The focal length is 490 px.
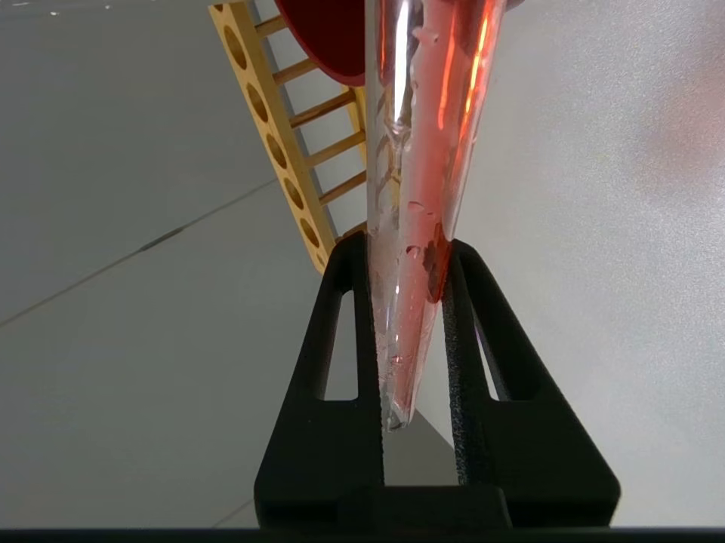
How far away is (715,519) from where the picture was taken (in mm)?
262

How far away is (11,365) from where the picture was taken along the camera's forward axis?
0.48m

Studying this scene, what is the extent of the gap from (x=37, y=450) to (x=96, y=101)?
0.37 m

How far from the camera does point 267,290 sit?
1.941 ft

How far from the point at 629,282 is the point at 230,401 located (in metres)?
0.52

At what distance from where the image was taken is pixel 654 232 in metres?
0.20

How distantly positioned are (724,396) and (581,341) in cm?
7.9

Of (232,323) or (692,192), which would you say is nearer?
(692,192)

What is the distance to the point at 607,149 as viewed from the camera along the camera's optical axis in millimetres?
203

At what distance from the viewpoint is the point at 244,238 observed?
0.55 meters

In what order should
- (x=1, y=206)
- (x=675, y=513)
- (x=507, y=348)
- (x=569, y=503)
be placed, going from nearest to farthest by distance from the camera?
(x=569, y=503)
(x=507, y=348)
(x=675, y=513)
(x=1, y=206)

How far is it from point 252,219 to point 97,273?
0.17 m

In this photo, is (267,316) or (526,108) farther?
(267,316)

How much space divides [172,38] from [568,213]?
377mm

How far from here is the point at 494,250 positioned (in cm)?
31.9

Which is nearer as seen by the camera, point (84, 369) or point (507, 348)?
point (507, 348)

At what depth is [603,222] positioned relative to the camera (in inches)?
8.88

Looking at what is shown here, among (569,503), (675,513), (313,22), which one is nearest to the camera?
(569,503)

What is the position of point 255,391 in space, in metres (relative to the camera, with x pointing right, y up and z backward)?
(-0.140, -0.156, -0.638)

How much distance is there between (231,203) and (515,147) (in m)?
0.35

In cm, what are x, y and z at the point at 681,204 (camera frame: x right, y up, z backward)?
(12.3, 2.6, -18.7)

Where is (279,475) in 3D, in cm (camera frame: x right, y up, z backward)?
(-1.2, -2.9, -7.0)

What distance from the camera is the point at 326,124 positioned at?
0.45 metres
